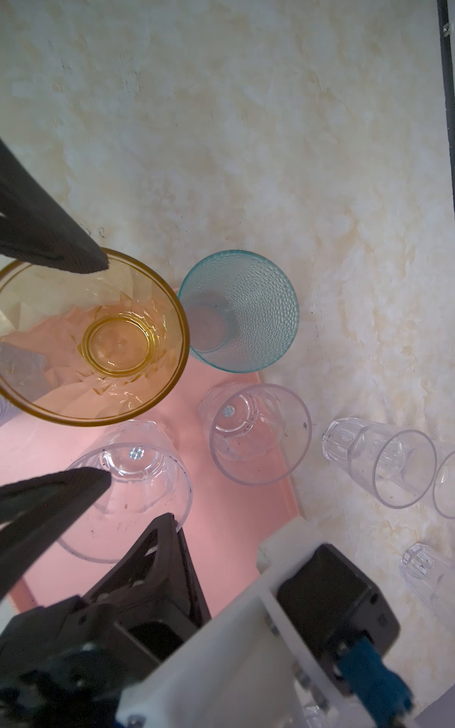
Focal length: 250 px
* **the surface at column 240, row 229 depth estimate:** 28.1 centimeters
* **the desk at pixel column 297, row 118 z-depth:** 29.2 centimeters
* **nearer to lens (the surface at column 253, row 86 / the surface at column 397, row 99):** The surface at column 253, row 86
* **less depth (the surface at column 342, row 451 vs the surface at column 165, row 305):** The surface at column 165, row 305
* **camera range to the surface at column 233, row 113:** 27.0 centimeters
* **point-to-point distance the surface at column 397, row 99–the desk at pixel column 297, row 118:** 15.4 centimeters
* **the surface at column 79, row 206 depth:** 23.2 centimeters
